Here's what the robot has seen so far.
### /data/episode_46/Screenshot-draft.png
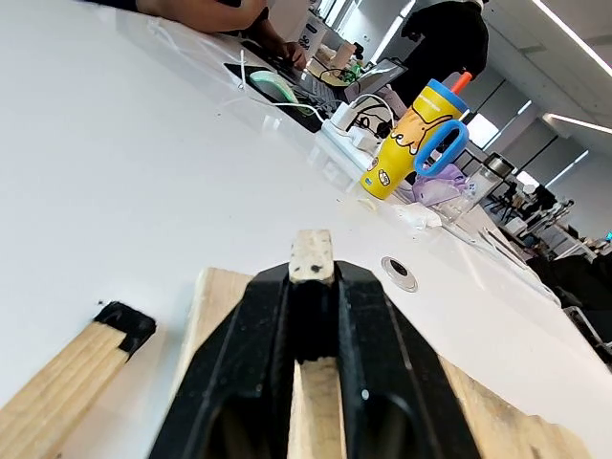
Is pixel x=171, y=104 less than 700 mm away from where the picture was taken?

yes

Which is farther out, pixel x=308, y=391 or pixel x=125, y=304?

pixel x=125, y=304

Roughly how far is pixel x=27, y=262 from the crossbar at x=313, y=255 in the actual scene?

165 mm

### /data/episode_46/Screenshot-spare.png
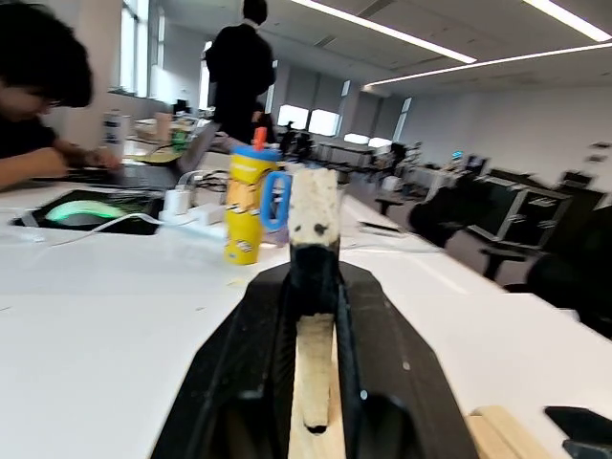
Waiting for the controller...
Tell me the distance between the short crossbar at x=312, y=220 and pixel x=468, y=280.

739 mm

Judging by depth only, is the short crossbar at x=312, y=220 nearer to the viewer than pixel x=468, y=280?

yes

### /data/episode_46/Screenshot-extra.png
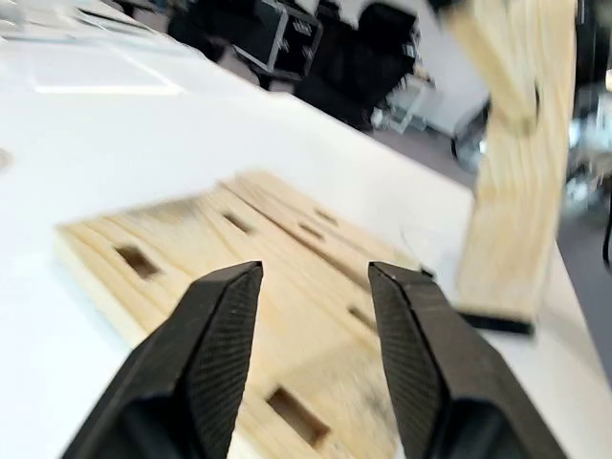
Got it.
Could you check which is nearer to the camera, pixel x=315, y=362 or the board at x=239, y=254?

pixel x=315, y=362

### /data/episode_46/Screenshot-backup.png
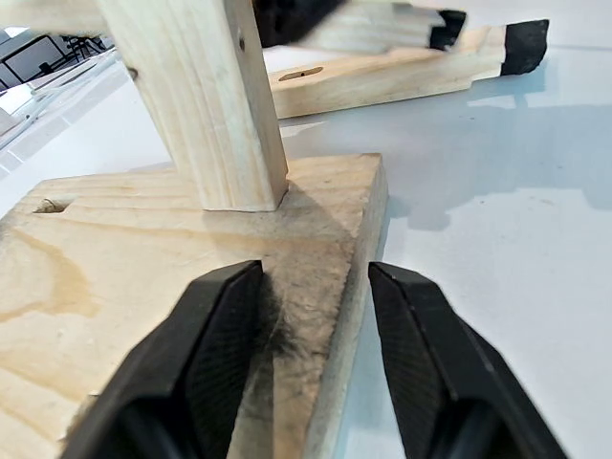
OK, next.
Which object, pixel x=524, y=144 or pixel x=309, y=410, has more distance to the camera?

pixel x=524, y=144

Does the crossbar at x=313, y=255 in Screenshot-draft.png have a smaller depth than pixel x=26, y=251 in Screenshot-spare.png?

yes

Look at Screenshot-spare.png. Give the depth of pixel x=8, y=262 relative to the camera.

415 mm

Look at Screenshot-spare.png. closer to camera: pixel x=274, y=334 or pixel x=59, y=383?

pixel x=274, y=334

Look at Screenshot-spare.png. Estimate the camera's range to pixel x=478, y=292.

651 mm

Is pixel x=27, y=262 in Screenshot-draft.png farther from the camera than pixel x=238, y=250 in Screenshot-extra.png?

no

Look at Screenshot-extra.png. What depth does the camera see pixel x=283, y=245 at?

245 mm

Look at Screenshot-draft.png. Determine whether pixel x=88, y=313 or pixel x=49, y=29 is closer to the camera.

pixel x=88, y=313

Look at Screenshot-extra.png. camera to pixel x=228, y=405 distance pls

71 mm

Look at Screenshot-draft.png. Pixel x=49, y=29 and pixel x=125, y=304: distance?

386 mm

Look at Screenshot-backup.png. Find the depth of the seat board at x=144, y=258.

127 mm

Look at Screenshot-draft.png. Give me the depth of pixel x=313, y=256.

84 mm

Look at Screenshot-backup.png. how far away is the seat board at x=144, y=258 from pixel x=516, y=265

154 mm

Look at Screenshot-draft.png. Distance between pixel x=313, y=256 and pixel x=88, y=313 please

138 mm

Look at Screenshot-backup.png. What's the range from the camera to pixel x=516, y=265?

113 mm

